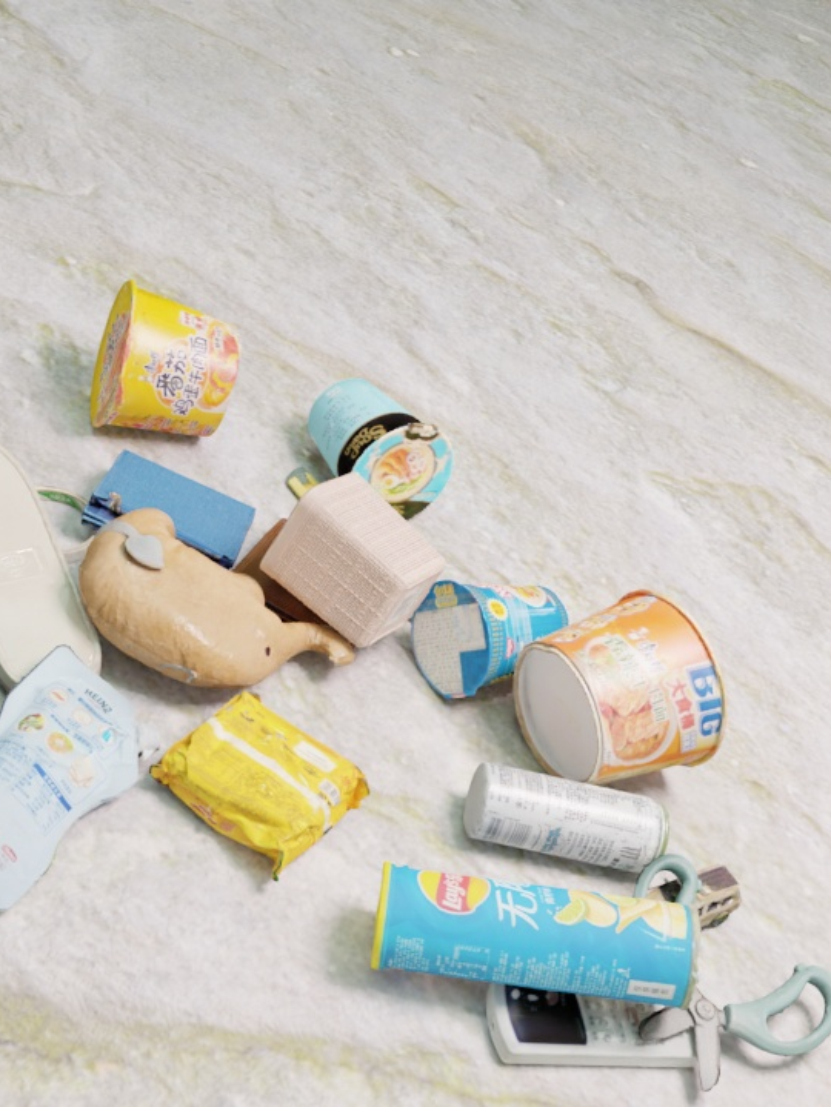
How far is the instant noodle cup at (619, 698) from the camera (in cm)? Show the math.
Edge pixels: (513, 689), (724, 689)
Real span parallel to the image plane: about 16.8 cm
Apparent span = 724 - 513 = 211 px
Focal length: about 1410 px
Depth = focal length * real span / apparent span = 1410 * 16.8 / 211 = 112.3 cm
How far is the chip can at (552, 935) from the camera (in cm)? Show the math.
Edge pixels: (376, 914), (693, 956)
Real span parallel to the image plane: about 21.4 cm
Apparent span = sqrt((693 - 376)^2 + (956 - 914)^2) = 320 px
Depth = focal length * real span / apparent span = 1410 * 21.4 / 320 = 94.3 cm
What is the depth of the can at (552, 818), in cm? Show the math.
Edge pixels: (465, 797), (666, 840)
Real span parallel to the image plane: about 15.5 cm
Apparent span = sqrt((666 - 465)^2 + (840 - 797)^2) = 206 px
Depth = focal length * real span / apparent span = 1410 * 15.5 / 206 = 106.1 cm
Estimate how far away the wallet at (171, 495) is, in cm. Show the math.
Edge pixels: (98, 484), (244, 541)
Real span parallel to the image plane: about 13.5 cm
Apparent span = sqrt((244 - 98)^2 + (541 - 484)^2) = 157 px
Depth = focal length * real span / apparent span = 1410 * 13.5 / 157 = 121.2 cm
